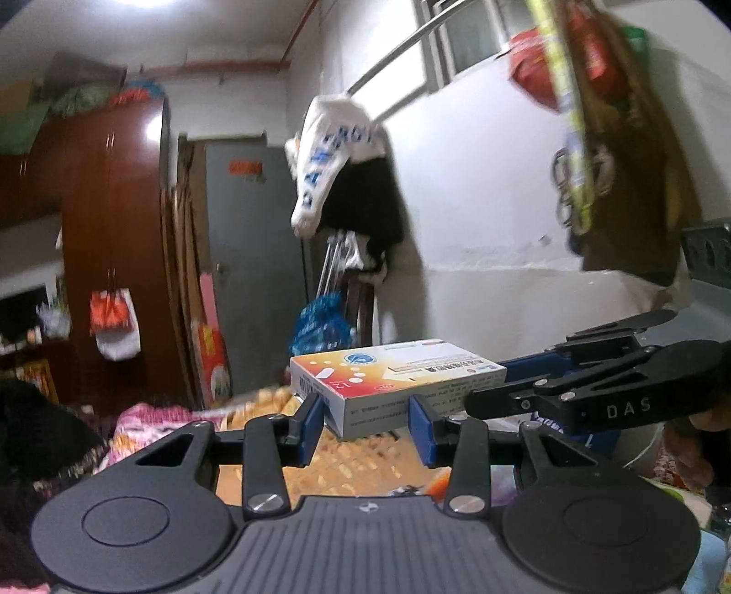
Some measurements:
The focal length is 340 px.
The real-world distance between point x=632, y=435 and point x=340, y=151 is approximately 50.5 inches.
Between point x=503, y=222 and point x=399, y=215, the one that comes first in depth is point x=503, y=222.
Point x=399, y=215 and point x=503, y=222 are 20.9 inches apart.
